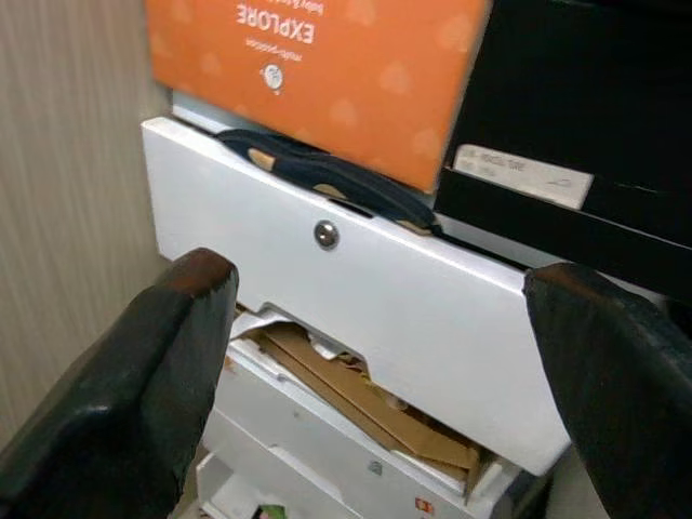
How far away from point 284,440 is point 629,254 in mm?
480

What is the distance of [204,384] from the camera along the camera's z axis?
0.079m

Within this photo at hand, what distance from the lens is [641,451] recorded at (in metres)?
0.064

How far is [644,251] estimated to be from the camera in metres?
0.232

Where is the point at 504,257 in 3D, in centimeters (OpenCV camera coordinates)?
(10.6, 0.1, 29.1)

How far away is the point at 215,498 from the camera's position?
76.6 cm

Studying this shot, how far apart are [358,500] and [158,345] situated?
0.552m

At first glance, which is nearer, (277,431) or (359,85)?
(359,85)

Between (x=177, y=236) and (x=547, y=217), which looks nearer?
(x=547, y=217)

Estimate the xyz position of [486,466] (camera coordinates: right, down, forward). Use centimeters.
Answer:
(13.1, 19.4, 40.6)

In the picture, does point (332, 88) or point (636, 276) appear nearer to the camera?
point (636, 276)

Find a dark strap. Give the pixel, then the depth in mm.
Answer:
(325,178), 326 mm

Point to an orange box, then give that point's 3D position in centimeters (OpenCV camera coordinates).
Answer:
[325,76], at (-1.2, -12.2, 29.9)

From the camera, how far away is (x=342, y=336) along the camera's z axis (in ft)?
1.292

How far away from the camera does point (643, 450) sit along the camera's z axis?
0.207 feet

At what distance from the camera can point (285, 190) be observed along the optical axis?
1.143 ft

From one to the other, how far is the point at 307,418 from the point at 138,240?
27.1 cm

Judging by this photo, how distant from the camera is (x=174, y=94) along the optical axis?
1.280ft

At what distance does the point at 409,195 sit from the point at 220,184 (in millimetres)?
175
